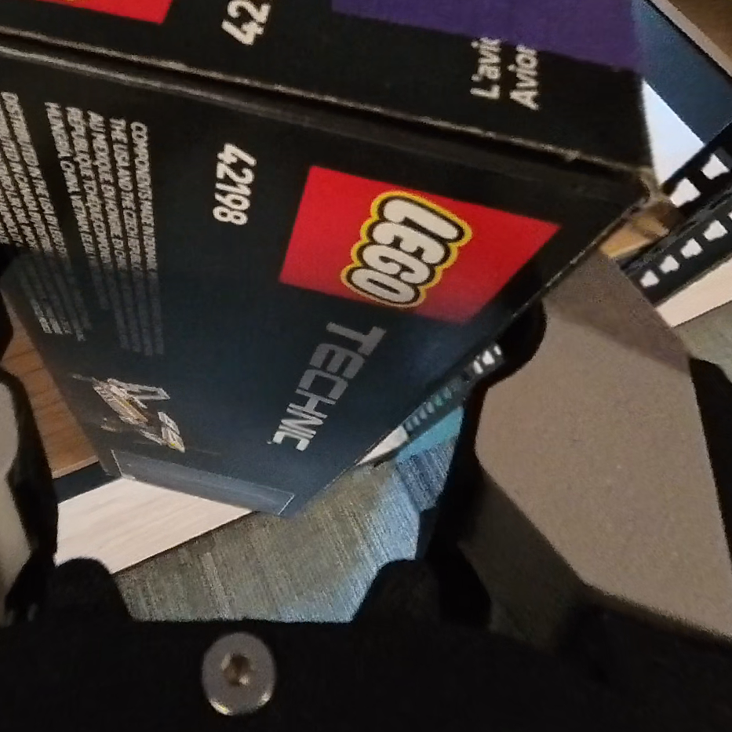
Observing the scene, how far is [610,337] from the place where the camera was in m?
0.096

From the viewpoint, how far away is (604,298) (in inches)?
4.00

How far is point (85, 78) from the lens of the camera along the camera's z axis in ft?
0.197

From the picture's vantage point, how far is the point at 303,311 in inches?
4.06

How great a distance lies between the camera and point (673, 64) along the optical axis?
537 mm

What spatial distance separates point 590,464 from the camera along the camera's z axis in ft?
0.261

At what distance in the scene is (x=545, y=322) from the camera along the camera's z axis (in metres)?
0.096

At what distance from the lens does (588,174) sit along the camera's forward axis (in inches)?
2.69

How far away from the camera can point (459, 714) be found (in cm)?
5.6
